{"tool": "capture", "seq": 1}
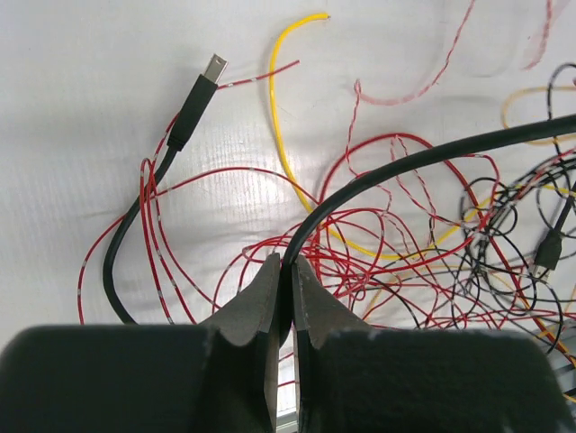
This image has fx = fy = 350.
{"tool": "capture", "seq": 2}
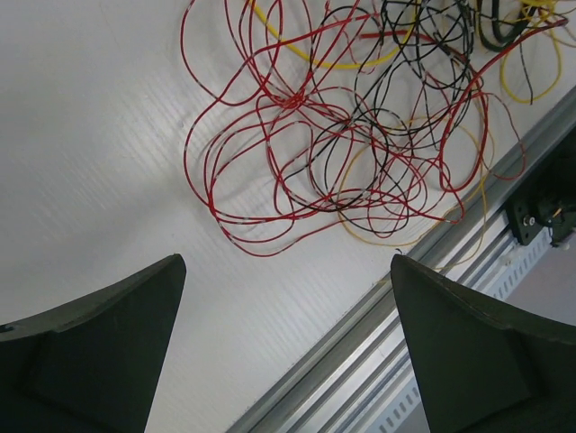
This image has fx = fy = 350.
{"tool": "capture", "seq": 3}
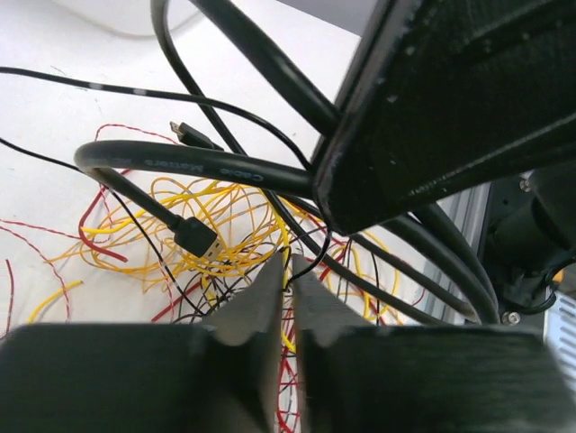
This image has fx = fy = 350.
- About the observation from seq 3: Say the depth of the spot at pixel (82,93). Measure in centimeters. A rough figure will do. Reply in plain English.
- The distance between the lens and the spot at pixel (82,93) is 40 centimeters.
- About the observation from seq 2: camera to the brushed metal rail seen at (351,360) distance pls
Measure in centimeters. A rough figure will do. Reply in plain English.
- The camera depth at the brushed metal rail seen at (351,360) is 33 centimeters.
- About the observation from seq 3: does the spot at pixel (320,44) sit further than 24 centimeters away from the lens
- Yep.
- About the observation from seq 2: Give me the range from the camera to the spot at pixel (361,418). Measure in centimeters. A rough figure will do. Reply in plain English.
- The camera's distance to the spot at pixel (361,418) comes out to 35 centimeters.
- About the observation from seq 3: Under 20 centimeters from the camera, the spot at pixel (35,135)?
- Nope.
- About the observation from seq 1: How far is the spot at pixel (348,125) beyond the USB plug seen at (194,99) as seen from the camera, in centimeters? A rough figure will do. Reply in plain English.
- Subtracting the depth of the USB plug seen at (194,99) from that of the spot at pixel (348,125) gives 4 centimeters.
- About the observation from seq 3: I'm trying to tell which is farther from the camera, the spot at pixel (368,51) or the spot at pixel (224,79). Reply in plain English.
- For the spot at pixel (368,51) versus the spot at pixel (224,79), the deeper object is the spot at pixel (224,79).
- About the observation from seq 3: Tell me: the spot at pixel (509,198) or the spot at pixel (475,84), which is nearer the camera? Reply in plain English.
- Between the spot at pixel (509,198) and the spot at pixel (475,84), the one that comes first in depth is the spot at pixel (475,84).
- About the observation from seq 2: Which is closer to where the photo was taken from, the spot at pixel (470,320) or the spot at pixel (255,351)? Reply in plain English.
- Looking at the spot at pixel (470,320) and the spot at pixel (255,351), what sits nearer the lens is the spot at pixel (470,320).
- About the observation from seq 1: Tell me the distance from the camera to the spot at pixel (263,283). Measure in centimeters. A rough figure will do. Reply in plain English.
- Measured from the camera, the spot at pixel (263,283) is 11 centimeters away.
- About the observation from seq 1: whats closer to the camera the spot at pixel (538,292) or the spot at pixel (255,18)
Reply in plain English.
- Out of the spot at pixel (538,292) and the spot at pixel (255,18), closest to the camera is the spot at pixel (255,18).
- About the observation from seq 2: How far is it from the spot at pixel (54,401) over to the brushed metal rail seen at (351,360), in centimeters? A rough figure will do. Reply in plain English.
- Measured in 3D, the distance from the spot at pixel (54,401) to the brushed metal rail seen at (351,360) is 30 centimeters.
